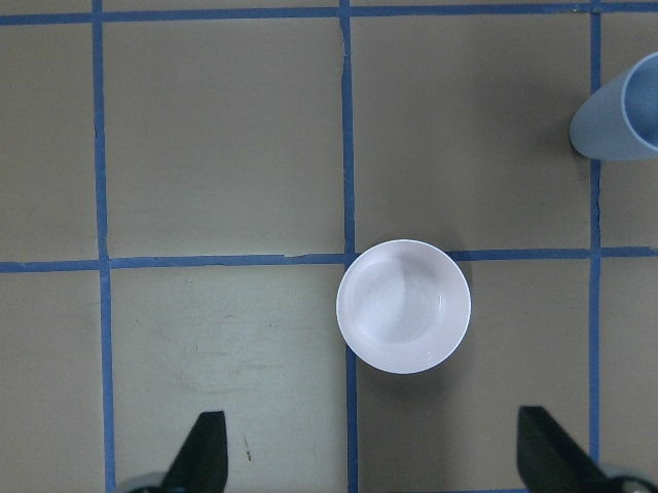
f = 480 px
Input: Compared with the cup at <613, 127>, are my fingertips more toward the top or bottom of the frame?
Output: Bottom.
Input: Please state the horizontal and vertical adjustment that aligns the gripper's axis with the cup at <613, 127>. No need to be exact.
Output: 8 inches right; 5 inches up.
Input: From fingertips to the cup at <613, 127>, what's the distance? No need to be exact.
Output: Roughly 14 inches.
